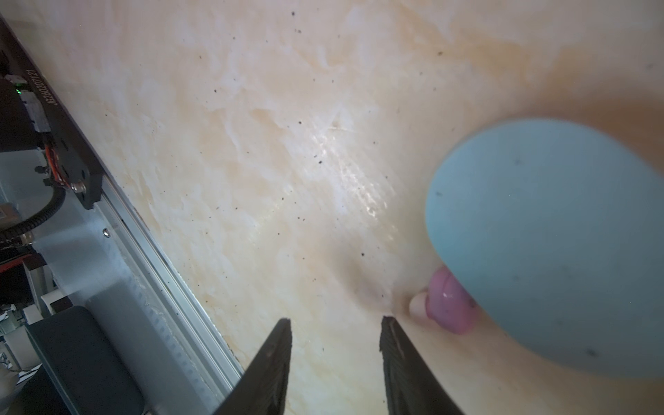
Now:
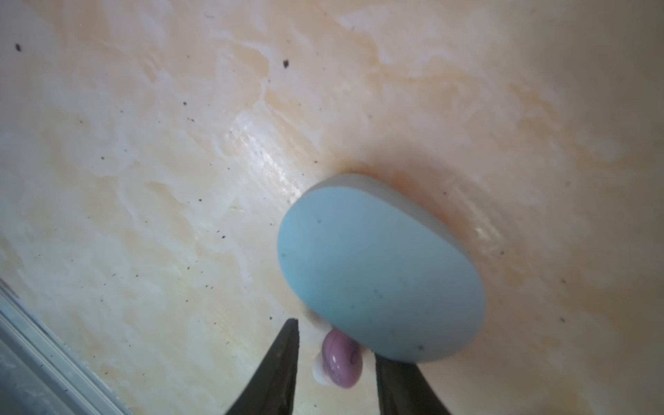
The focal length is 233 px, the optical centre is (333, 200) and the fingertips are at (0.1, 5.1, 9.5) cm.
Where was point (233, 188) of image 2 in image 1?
[335, 103]
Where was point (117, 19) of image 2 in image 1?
out of view
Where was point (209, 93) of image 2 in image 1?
out of view
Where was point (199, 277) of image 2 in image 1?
[292, 208]
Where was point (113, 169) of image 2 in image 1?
[223, 101]
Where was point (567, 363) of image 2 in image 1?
out of view
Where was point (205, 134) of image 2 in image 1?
[311, 45]
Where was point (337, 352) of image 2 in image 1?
[450, 293]
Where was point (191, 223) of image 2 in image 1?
[289, 150]
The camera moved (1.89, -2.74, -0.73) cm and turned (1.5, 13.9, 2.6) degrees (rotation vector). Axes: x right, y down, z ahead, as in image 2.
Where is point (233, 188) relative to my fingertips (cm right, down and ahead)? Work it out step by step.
Match in image 1: (335, 103)
Lens distortion: small
Corrected for the turn = (335, 103) rotated by (-1.5, -13.9, -2.6) degrees = (273, 109)
Shift in y = 109 - 188 = -79 px
Pixels from centre = 109 - 200 = -91 px
Depth = (focal length * move down - pixels from centre * move ahead) / shift = (233 * (-2.74) - (-91) * (-0.73)) / (-79) = (-638.42 - 66.43) / (-79) = -704.85 / (-79) = 8.9 cm
Right of the camera = (x - centre x) * depth / focal length = (233 - 333) * 8.9 / 233 = -3.8 cm
Down from the camera = (y - centre y) * depth / focal length = (188 - 200) * 8.9 / 233 = -0.5 cm
From the fingertips = (right, down, depth) - fingertips = (-3.8, -0.5, 8.9) - (0.1, 5.1, 9.5) = (-3.9, -5.6, -0.6) cm
Between the fingers? no
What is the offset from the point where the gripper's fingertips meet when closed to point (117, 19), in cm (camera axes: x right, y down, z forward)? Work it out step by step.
Match in image 1: out of view, so can't triangulate
Estimated depth ≈ 8.8 cm
Right of the camera ≈ -8.2 cm
Down from the camera ≈ -6.4 cm
From the fingertips = (right, down, depth) - fingertips = (-8.2, -6.4, 8.8) - (0.1, 5.1, 9.5) = (-8.3, -11.5, -0.7) cm
Between the fingers? no
